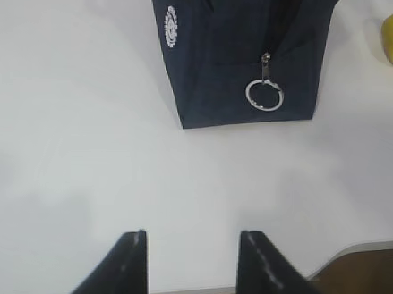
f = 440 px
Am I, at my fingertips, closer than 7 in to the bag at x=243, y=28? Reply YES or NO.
NO.
